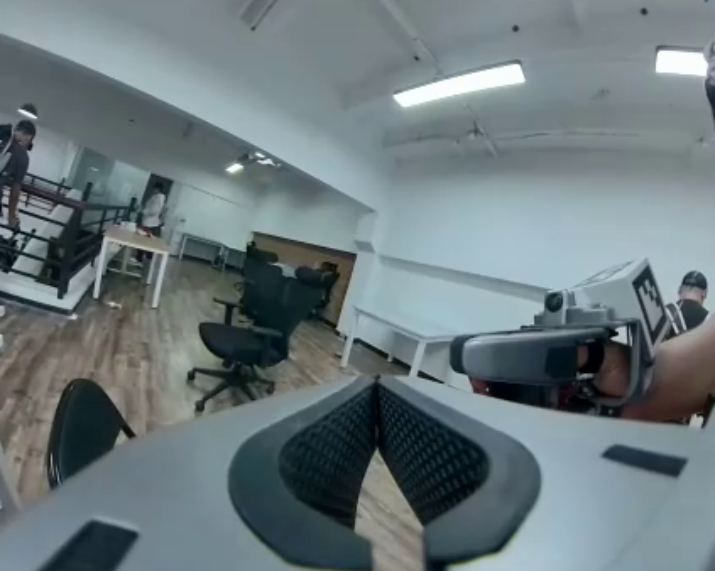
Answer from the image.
Which is nearer to us in this shot, the spot at pixel column 447, row 53 or the spot at pixel column 499, row 282?
Answer:
the spot at pixel column 447, row 53
Give the 3D distance separating the spot at pixel column 281, row 355 and the spot at pixel column 447, row 53.
Answer:
3.01m
How big is the depth gap between the spot at pixel column 330, row 326 and the spot at pixel column 354, row 147?
Answer:
1.29m
Looking at this photo, what's the depth of the spot at pixel column 281, row 355?
Answer:
1.79m
